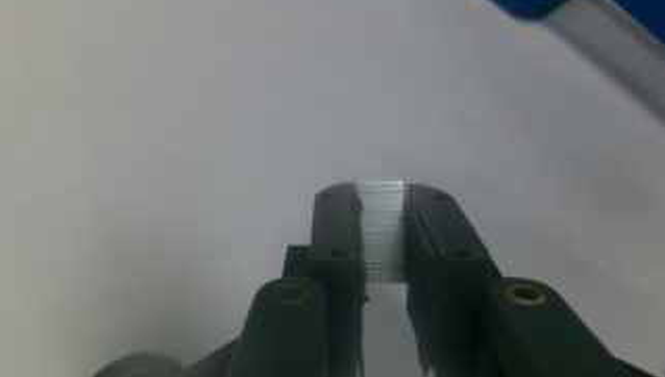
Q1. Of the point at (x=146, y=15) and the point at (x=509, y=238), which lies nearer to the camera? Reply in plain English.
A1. The nearer one is the point at (x=509, y=238).

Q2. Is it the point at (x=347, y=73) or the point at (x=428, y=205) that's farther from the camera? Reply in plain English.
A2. The point at (x=347, y=73).

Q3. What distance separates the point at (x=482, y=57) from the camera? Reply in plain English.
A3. Depth: 0.167 metres.

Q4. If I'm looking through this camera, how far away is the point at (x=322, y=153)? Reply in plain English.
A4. About 0.159 metres.

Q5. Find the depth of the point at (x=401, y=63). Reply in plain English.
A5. Approximately 0.169 metres.

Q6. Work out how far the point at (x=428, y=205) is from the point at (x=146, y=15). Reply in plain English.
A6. Roughly 0.161 metres.

